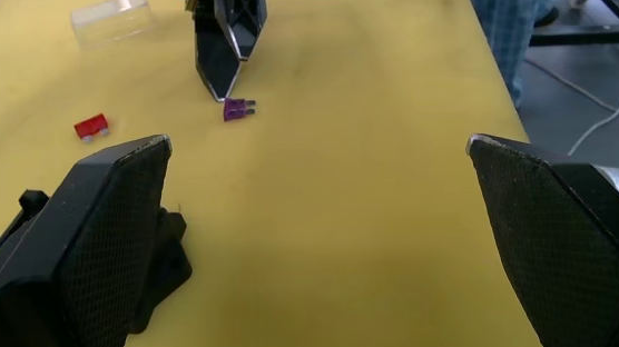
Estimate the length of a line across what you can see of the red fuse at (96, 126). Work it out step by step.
True size: about 1.8 cm
Edge pixels: (78, 134), (107, 122)
Size in pixels = sqrt((107 - 78)^2 + (134 - 122)^2) = 31 px
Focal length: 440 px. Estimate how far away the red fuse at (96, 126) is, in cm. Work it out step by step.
Depth = focal length * true size / size in pixels = 440 * 1.8 / 31 = 25.5 cm
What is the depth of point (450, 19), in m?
0.314
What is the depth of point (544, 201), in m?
0.074
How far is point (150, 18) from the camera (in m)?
0.397
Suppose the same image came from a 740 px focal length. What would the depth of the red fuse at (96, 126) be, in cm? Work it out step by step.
Depth = focal length * true size / size in pixels = 740 * 1.8 / 31 = 43.0 cm
